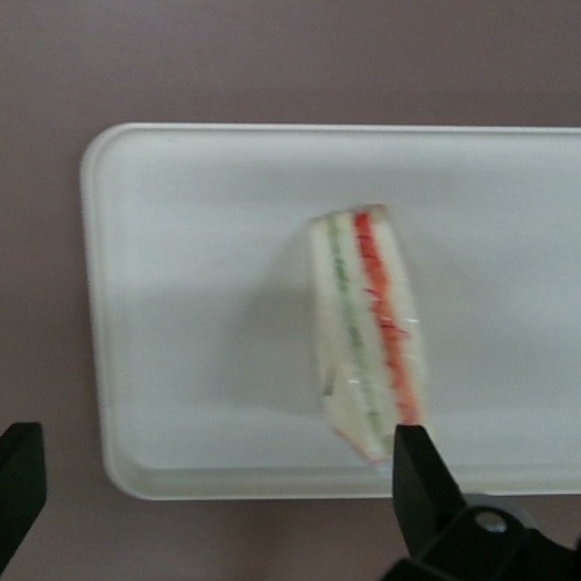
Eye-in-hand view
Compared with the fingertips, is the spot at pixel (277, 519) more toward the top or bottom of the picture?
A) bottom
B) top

A

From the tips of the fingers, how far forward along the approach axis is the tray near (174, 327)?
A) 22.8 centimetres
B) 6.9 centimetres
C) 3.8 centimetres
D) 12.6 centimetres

A

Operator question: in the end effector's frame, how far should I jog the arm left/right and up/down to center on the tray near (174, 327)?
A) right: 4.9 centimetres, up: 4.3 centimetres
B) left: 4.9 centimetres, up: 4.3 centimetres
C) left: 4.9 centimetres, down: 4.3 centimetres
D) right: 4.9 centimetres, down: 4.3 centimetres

C

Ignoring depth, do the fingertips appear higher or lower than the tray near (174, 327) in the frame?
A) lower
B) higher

A

